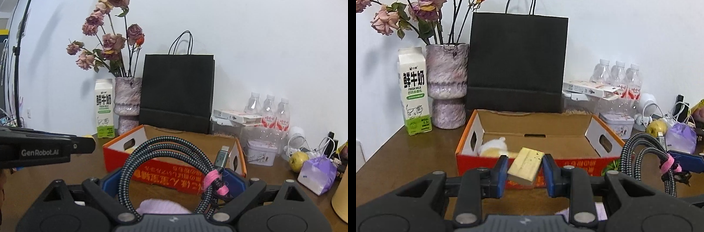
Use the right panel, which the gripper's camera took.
Q1. Grasp planning: width of the wooden block at <526, 166> in cm?
A1. approx. 2.0 cm

Q2. Camera-to-wooden block at <526, 166> range in cm?
A2. approx. 14.7 cm

Q3. the depth at the red box at <537, 143> in cm?
A3. approx. 52.1 cm

